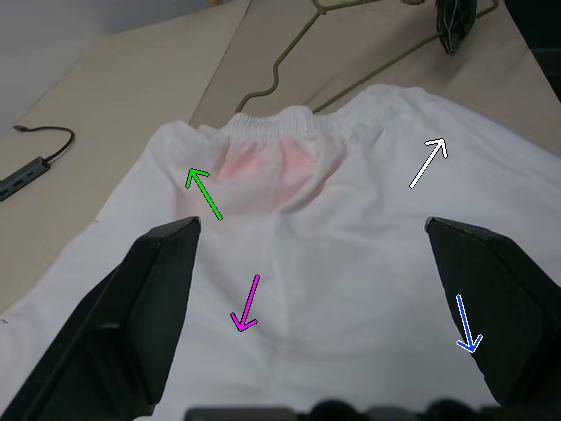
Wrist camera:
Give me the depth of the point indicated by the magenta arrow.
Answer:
9.4 inches
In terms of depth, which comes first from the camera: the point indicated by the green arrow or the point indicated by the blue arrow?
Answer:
The point indicated by the blue arrow
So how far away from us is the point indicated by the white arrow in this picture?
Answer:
11.3 inches
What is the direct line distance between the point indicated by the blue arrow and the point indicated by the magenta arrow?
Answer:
7.1 inches
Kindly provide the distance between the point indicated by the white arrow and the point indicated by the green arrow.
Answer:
9.3 inches
